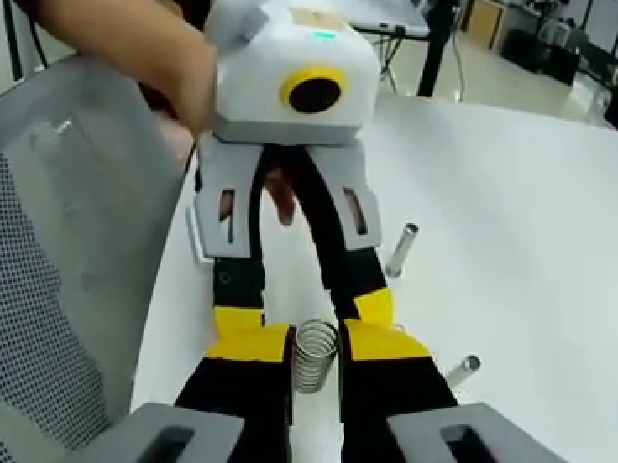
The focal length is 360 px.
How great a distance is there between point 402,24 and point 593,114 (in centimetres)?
450.9

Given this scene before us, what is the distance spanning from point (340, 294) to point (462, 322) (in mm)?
175

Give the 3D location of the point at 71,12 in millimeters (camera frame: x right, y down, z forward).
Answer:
(-173, -148, 176)

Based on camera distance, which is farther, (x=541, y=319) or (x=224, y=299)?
(x=541, y=319)

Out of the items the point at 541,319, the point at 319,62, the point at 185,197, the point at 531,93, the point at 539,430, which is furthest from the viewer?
the point at 531,93

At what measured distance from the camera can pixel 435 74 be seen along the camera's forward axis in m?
0.69

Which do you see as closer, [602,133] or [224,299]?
[224,299]

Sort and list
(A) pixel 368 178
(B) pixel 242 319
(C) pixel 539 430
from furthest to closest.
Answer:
1. (A) pixel 368 178
2. (C) pixel 539 430
3. (B) pixel 242 319

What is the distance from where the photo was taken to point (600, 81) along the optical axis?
359.1cm

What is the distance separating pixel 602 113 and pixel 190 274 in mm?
5172

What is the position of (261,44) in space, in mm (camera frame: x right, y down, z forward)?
(-18, -70, 119)

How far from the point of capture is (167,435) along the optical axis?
5.7 cm

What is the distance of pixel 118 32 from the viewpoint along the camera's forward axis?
0.19 m

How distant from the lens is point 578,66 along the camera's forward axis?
3909mm

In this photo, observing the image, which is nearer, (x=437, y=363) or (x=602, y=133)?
(x=437, y=363)

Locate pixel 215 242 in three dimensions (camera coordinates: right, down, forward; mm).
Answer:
(-41, 5, 154)

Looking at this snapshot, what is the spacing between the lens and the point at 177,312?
10.47 inches

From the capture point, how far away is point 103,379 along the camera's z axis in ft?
0.72

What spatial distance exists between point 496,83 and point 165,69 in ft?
12.86

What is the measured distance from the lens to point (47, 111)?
207 mm

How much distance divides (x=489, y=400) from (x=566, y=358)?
10.4 centimetres

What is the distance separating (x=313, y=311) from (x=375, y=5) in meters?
0.52

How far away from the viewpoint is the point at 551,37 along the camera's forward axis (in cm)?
371.6
